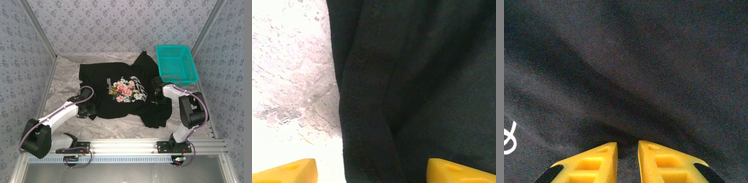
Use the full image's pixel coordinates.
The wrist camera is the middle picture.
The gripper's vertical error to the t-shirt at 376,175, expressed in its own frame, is one centimetre down.
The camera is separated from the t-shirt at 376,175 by ten centimetres.
